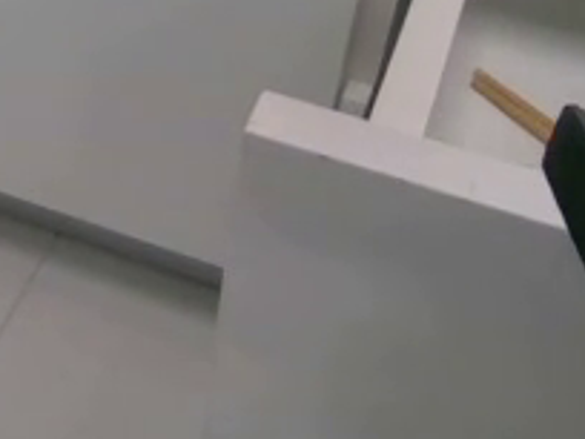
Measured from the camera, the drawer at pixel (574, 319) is 26.1 centimeters away.
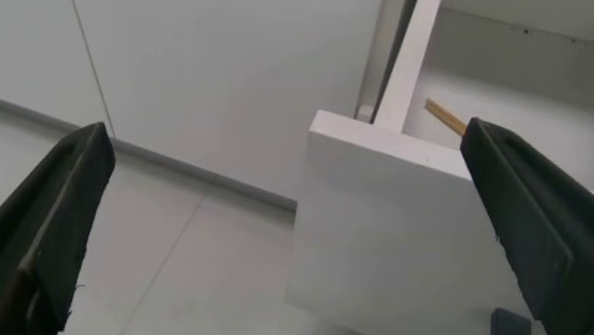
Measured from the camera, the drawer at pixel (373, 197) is 26.3 centimeters away.
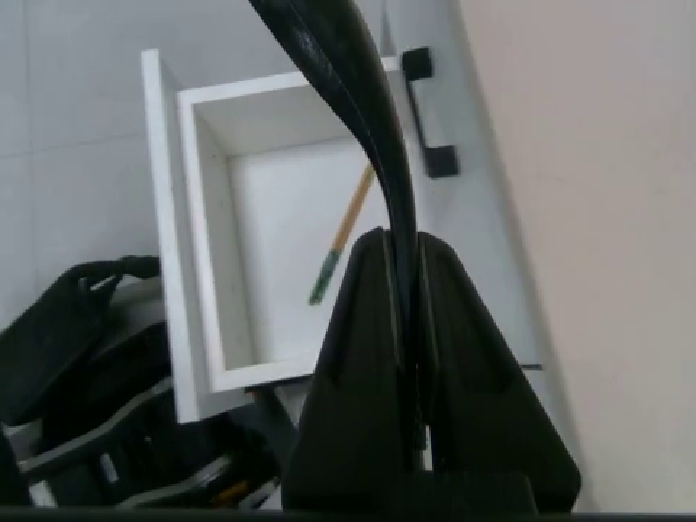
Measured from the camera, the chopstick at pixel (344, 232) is 60.3 centimeters away.
